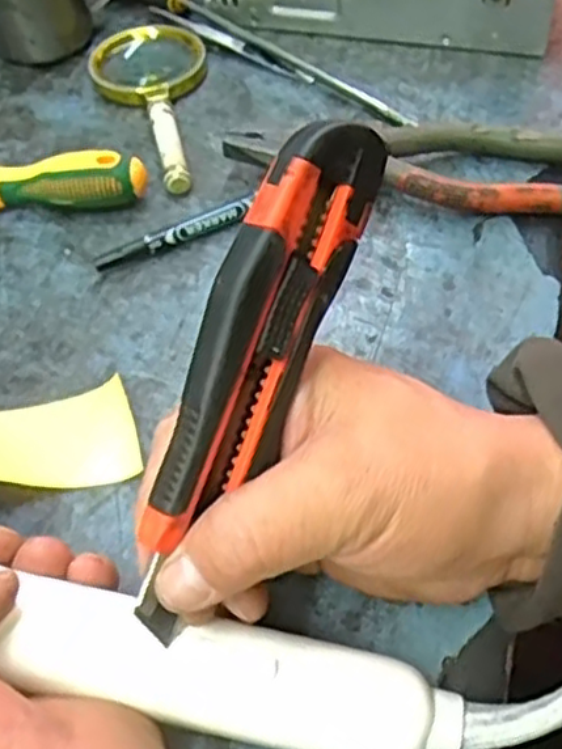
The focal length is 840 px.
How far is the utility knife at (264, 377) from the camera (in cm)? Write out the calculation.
Opposite edges: (344, 123), (151, 631)
Actual span parallel to the image plane ≈ 16.5 cm
Span in the image = √((344 - 151)² + (631 - 123)²) = 543 px
Depth = focal length × actual span / span in the image = 840 × 16.5 / 543 = 25.5 cm
